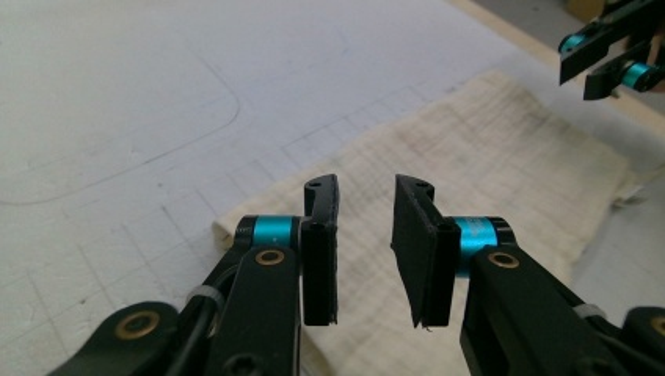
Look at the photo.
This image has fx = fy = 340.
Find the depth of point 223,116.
Approx. 8.8 inches

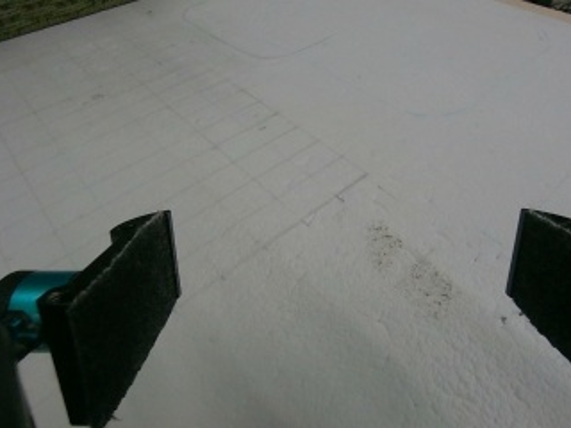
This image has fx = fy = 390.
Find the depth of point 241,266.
Approx. 6.9 inches

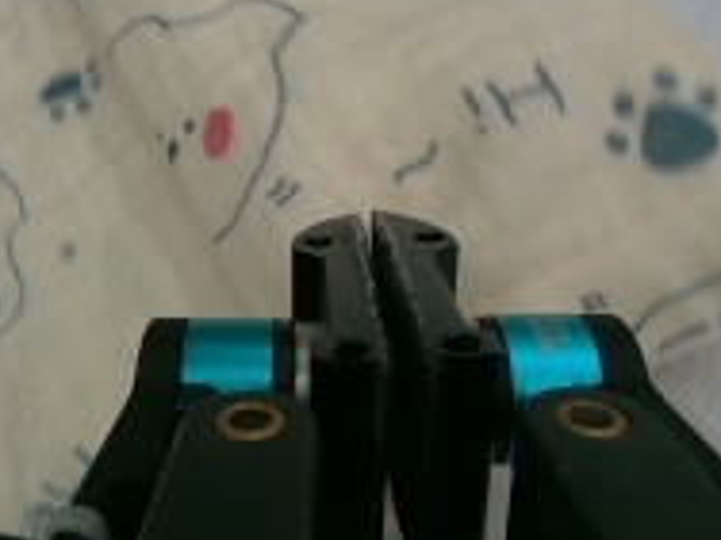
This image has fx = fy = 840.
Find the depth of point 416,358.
Approx. 3.2 inches

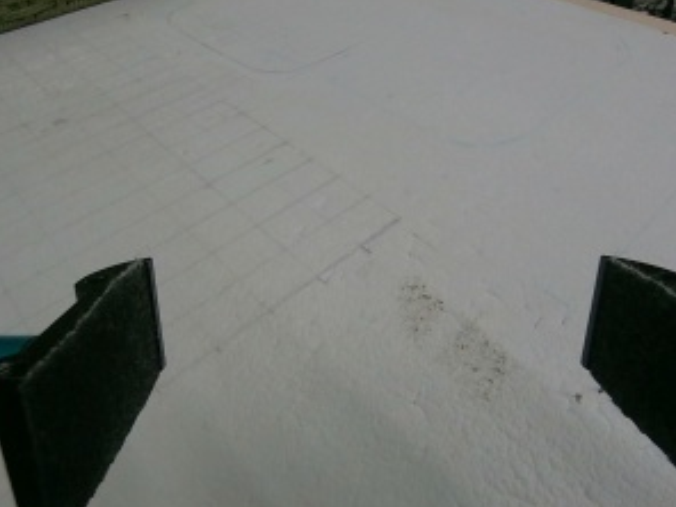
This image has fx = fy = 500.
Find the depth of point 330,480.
Approx. 5.6 inches

